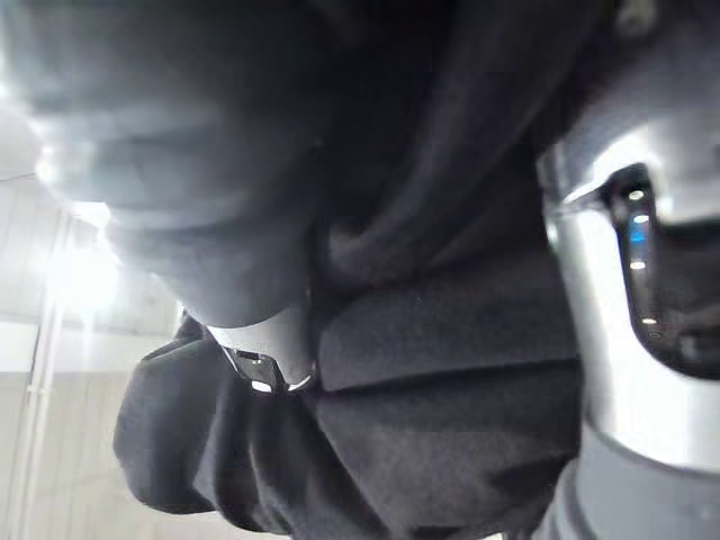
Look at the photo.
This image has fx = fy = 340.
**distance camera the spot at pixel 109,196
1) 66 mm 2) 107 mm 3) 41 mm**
1)

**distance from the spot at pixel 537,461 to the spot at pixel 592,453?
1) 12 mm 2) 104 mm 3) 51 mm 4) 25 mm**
1)

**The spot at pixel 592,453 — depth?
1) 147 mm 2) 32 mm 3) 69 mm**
3)

